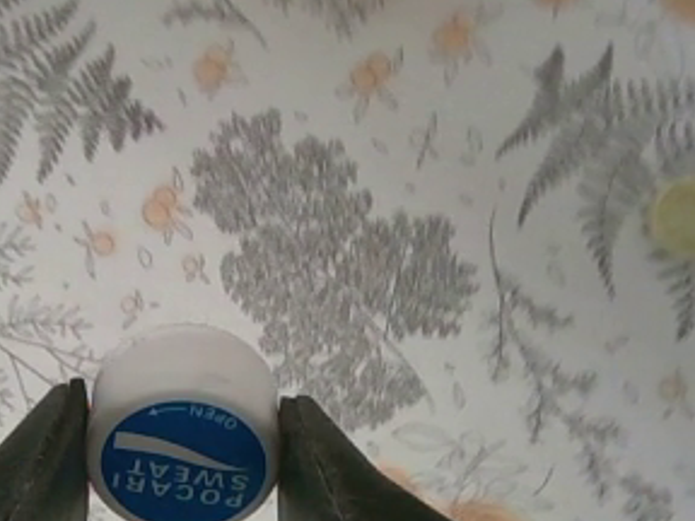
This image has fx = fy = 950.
How do the point at (155, 104) and the white bottle cap at pixel (182, 440) compare, which is closer to the camera? Reply in plain English.

From the camera's viewpoint, the closer of the point at (155, 104) and the white bottle cap at pixel (182, 440) is the white bottle cap at pixel (182, 440).

Looking at this photo, what's the depth of the point at (505, 454)? Reply in plain English.

The distance between the camera and the point at (505, 454) comes out to 367 mm.

What distance separates the point at (355, 119) from the camera? Reply in plain English.

From the lens, the point at (355, 119) is about 377 mm away.

Estimate the distance from the camera to the point at (355, 297). Reply in plain English.

In camera coordinates, the point at (355, 297) has a depth of 370 mm.

How far apart are the point at (495, 307) and the white bottle cap at pixel (182, 440) in real space, point to point? Reply in plain English.

The white bottle cap at pixel (182, 440) lies at a distance from the point at (495, 307) of about 259 mm.

How far is the point at (633, 343) from where the picture was taken? Reply in plain English.

In camera coordinates, the point at (633, 343) has a depth of 374 mm.

How far apart are the point at (179, 196) and the point at (155, 104) in real space, point to point? Reply in plain English.

The point at (155, 104) lies at a distance from the point at (179, 196) of about 38 mm.

How far away from the viewer does the point at (495, 307) sit? Reply in plain English.

The point at (495, 307) appears at a camera distance of 373 mm.

